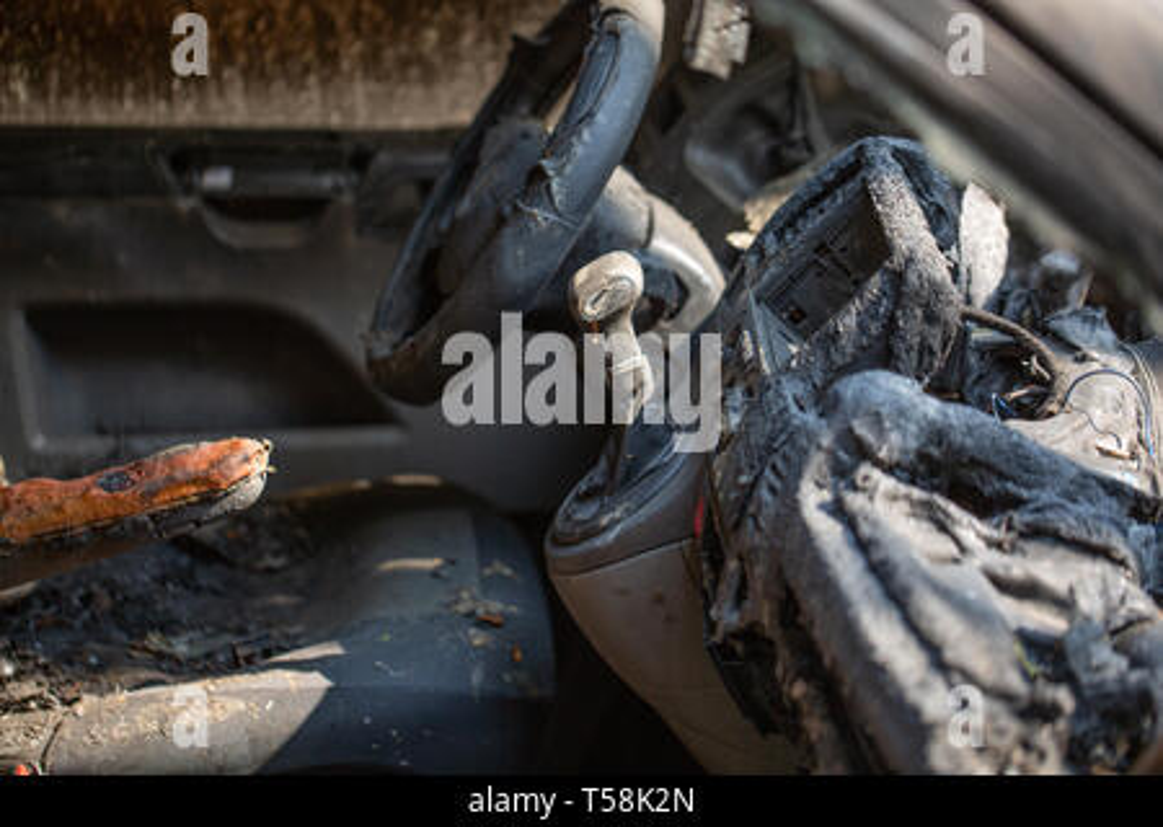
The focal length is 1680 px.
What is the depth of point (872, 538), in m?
1.06
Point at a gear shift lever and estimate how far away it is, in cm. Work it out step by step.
Position in the image: (616, 337)
Edges: (606, 254), (613, 489)
Span in the image = √((613 - 606)² + (489 - 254)²) = 235 px
Real span ≈ 19.0 cm
Depth = focal length · real span / span in the image = 1680 · 19.0 / 235 = 135.8 cm
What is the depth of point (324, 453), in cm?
205.1
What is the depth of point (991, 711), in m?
1.00
